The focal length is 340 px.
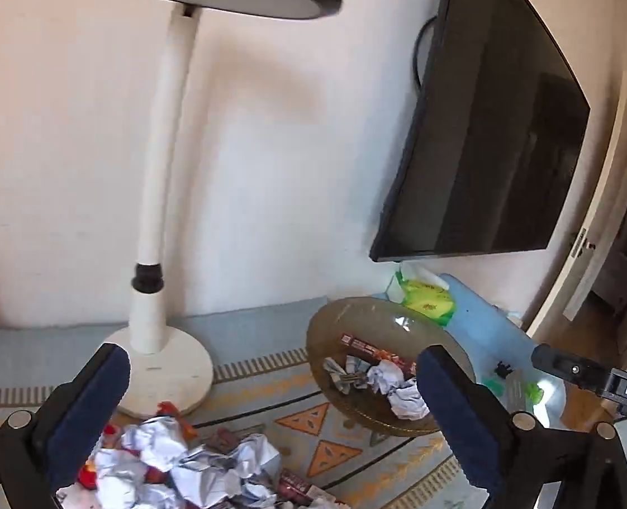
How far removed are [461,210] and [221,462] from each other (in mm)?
545

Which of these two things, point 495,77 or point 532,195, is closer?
point 495,77

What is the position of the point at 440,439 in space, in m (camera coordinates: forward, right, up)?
(0.428, 0.194, -0.269)

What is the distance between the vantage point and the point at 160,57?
305mm

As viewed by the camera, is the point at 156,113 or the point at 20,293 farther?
the point at 20,293

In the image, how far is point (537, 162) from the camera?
0.700m

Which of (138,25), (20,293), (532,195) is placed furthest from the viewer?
(532,195)

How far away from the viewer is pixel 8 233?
294 mm

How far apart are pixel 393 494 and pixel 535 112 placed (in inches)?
29.63

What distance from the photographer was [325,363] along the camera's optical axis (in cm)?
48.5

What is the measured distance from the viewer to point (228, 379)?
0.433 m

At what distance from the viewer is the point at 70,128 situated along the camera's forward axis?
0.288 m

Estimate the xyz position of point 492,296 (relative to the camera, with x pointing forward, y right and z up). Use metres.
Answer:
(1.261, 0.735, -0.171)

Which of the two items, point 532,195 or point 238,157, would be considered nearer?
point 238,157

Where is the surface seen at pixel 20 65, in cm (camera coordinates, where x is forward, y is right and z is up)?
(21.8, -29.9, 20.1)

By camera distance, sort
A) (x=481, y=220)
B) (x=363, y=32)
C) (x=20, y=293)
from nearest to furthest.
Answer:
1. (x=20, y=293)
2. (x=363, y=32)
3. (x=481, y=220)

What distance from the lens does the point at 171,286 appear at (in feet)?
1.532

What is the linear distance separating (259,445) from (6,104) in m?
0.447

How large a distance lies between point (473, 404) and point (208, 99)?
0.397m

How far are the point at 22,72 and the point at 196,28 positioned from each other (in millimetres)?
200

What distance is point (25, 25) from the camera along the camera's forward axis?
7.80 inches

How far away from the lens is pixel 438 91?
16.24 inches

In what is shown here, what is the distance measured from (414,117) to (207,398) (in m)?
0.460
